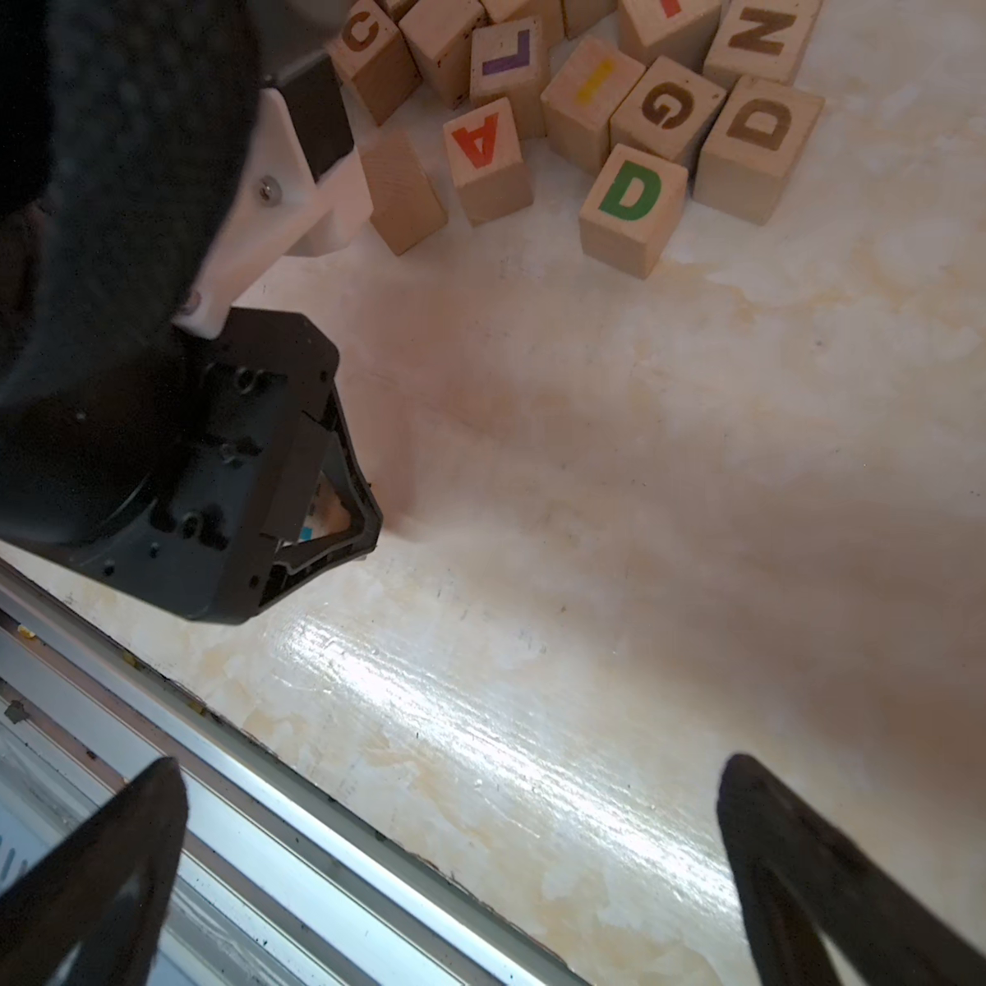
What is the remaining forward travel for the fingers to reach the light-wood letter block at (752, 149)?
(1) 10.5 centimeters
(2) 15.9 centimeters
(2) 15.9 centimeters
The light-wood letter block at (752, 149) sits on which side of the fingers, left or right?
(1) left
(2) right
(2) right
